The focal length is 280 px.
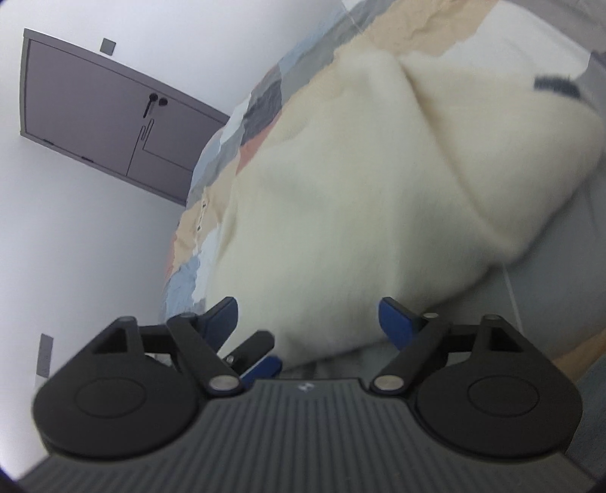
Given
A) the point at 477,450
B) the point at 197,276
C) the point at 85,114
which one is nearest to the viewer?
the point at 477,450

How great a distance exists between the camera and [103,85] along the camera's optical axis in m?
1.122

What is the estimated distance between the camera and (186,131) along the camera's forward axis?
1518mm

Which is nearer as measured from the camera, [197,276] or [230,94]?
[197,276]

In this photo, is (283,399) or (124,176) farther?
(124,176)

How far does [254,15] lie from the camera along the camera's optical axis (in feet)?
3.109

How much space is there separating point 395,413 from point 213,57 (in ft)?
4.880

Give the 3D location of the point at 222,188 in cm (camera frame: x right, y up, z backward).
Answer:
(-23.5, 12.6, -72.8)

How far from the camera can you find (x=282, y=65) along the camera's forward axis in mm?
755

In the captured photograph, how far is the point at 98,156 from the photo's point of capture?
5.239 feet

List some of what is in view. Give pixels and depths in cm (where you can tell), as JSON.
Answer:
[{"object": "bedspread", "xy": [212, 190]}, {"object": "grey double door", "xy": [113, 113], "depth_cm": 130.9}]

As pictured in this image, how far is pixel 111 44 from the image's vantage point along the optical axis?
91.7 cm

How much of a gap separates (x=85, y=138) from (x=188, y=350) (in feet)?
7.151

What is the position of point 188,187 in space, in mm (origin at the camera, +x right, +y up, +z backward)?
(-922, 363, -1984)

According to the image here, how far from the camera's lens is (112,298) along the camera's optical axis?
1510mm

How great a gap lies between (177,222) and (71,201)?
2.934ft

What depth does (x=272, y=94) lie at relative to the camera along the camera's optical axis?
2.319 ft

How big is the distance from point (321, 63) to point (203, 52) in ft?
3.088
